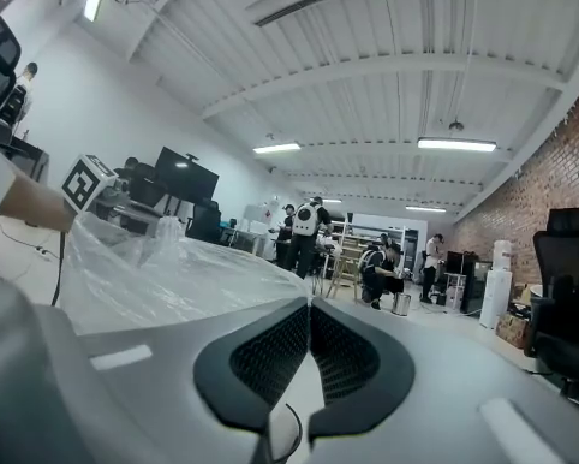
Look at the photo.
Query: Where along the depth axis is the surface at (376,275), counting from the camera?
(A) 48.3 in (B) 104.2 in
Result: (B) 104.2 in
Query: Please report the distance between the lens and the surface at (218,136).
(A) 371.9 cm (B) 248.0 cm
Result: (A) 371.9 cm
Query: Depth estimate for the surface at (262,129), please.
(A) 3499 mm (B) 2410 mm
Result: (A) 3499 mm
